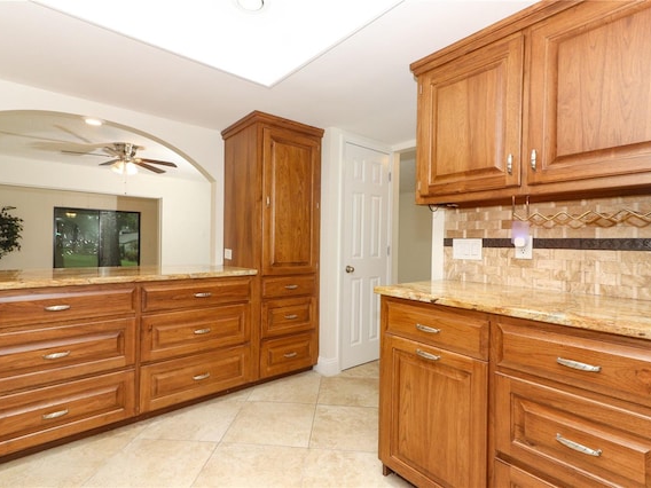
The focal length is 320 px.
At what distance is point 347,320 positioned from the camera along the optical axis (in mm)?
3085

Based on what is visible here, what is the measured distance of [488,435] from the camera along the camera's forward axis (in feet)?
4.02

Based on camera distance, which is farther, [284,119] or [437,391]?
[284,119]

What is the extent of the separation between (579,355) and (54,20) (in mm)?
2545

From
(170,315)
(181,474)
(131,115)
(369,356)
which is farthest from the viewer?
(369,356)

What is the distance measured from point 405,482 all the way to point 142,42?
2604mm

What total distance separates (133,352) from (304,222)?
161 centimetres

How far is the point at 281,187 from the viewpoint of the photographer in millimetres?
2742

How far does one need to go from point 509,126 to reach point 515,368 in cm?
102

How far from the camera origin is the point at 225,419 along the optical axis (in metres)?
2.14

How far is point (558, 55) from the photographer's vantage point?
1.31 metres

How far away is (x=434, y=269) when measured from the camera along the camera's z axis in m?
2.09

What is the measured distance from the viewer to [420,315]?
1463 mm

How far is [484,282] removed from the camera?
183cm

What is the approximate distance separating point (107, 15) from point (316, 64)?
1.06 m

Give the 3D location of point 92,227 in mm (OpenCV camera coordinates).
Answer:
(-4267, -303, 5809)

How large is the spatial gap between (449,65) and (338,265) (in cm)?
176

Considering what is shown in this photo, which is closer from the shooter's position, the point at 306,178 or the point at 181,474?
the point at 181,474

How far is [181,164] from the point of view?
492cm

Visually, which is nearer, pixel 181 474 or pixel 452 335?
pixel 452 335

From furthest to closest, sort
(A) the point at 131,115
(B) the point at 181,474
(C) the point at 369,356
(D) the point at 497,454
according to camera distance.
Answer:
(C) the point at 369,356 → (A) the point at 131,115 → (B) the point at 181,474 → (D) the point at 497,454

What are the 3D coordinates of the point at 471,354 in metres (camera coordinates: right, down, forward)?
(0.57, 0.43, 1.28)

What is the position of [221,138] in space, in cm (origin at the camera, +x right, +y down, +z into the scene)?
(-100, -102, 308)
